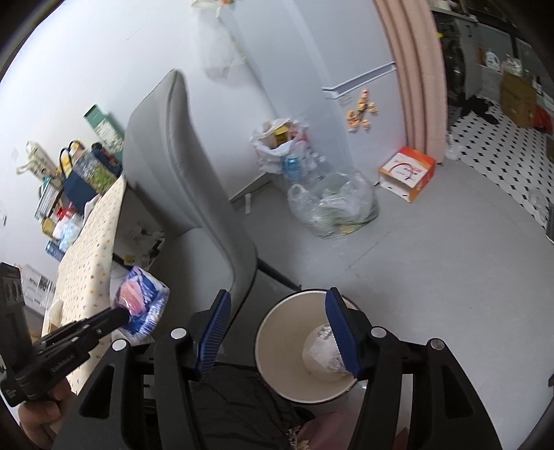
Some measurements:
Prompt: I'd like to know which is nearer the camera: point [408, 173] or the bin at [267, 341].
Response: bin at [267, 341]

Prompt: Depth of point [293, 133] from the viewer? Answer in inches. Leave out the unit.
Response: 38.0

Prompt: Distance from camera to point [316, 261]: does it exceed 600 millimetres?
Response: Yes

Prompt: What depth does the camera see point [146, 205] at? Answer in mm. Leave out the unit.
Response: 646

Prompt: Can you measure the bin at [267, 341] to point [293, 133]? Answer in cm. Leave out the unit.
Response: 92.3

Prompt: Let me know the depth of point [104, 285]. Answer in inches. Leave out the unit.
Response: 10.6

